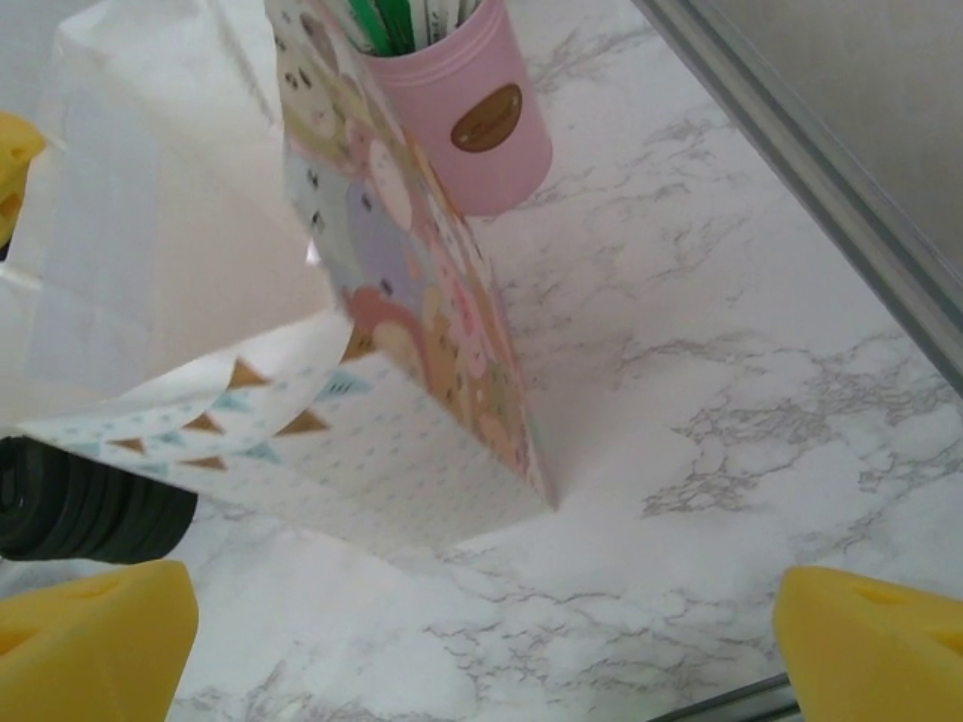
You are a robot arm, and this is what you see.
Question: Would the jaws have to travel up or down in the wrist-cam image to be aimed directly at the pink cup? Answer in a sentence.
Answer: The gripper should go up.

Question: Relative to the hand, does the pink cup fall on the left or right? Tell me briefly.
Answer: Looks like left.

Question: Along the gripper's forward direction, how far do the fingertips have left to the pink cup? Tell me briefly.
Answer: Close to 0.347 m.

